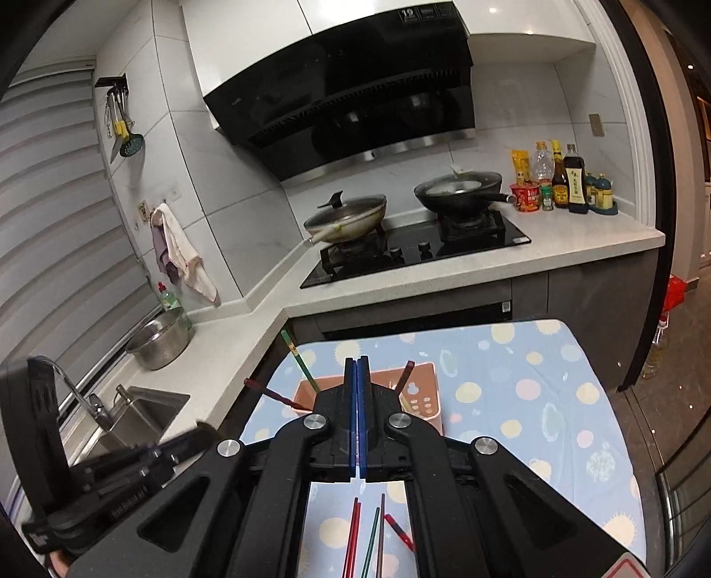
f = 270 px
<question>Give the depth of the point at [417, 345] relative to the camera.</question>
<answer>56.4 centimetres</answer>
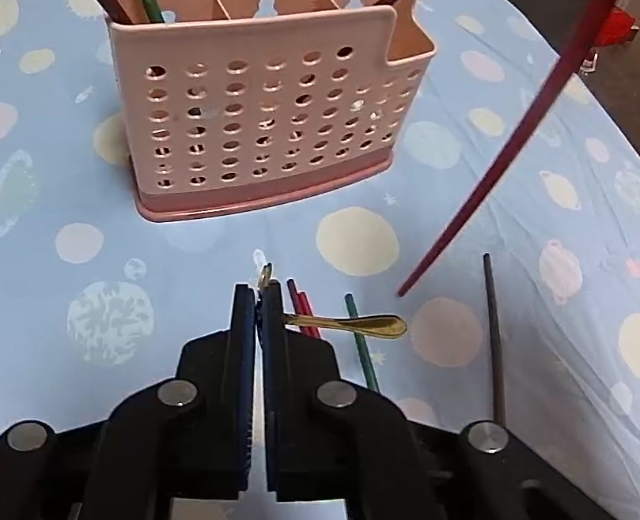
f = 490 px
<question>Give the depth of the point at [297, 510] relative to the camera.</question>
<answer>23.1 centimetres</answer>
